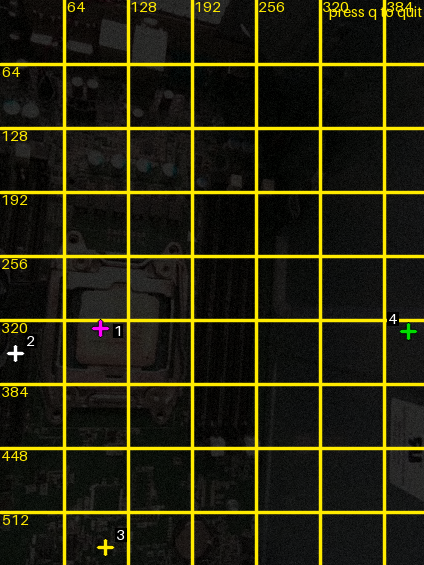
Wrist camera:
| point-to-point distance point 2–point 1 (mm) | 44 |
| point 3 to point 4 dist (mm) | 191 |
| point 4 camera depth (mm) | 144 |
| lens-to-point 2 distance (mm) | 199 |
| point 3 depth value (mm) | 212 |
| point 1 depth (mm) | 209 |
